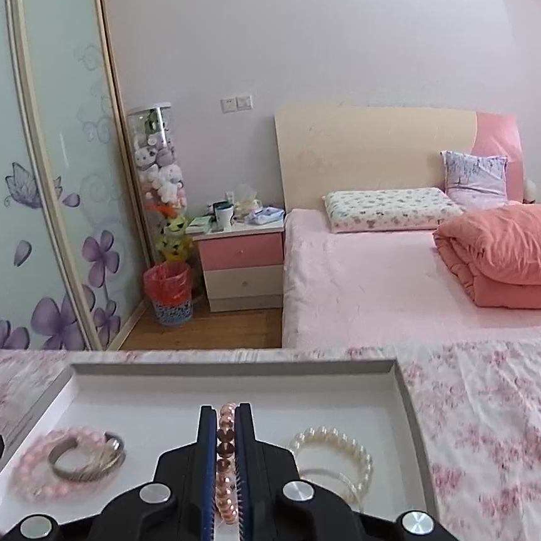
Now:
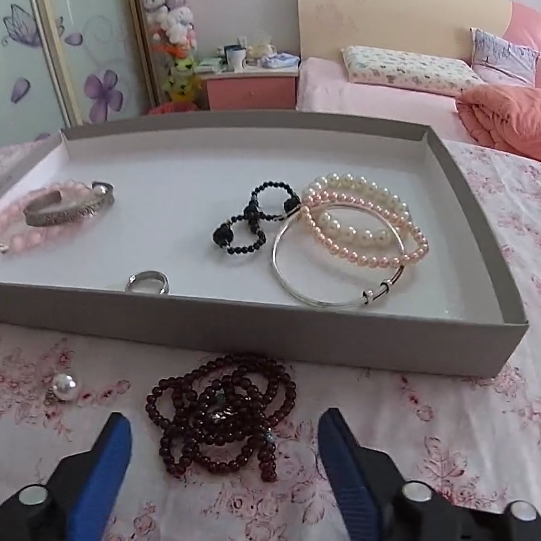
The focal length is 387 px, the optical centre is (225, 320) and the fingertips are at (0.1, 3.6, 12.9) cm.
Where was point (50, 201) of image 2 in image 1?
[70, 446]
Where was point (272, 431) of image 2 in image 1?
out of view
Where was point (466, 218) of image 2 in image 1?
[419, 468]
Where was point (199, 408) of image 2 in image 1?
out of view
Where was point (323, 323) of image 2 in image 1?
out of view
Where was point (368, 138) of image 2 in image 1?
[342, 379]
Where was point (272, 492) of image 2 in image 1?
out of view
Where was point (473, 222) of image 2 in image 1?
[422, 476]
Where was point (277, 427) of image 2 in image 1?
out of view
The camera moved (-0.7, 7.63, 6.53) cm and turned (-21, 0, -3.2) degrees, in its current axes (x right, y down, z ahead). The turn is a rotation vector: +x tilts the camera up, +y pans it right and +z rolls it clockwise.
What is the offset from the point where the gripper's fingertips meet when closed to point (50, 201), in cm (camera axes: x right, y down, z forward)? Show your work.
Same point in image 1: (70, 446)
Lens distortion: too large to triangulate
Estimated depth ≈ 26.2 cm
Right of the camera ≈ -13.2 cm
Down from the camera ≈ -9.0 cm
Offset = (right, down, depth) − fingertips = (-13.2, -9.0, 26.2) − (0.1, 3.6, 12.9) = (-13.3, -12.6, 13.3) cm
Between the fingers? no
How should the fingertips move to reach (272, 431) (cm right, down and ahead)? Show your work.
Same point in image 1: out of view, so can't triangulate
Estimated depth ≈ 13.6 cm
Right of the camera ≈ 1.7 cm
Down from the camera ≈ 4.1 cm
Offset = (right, down, depth) − fingertips = (1.7, 4.1, 13.6) − (0.1, 3.6, 12.9) = (1.6, 0.5, 0.7) cm
Between the fingers? maybe
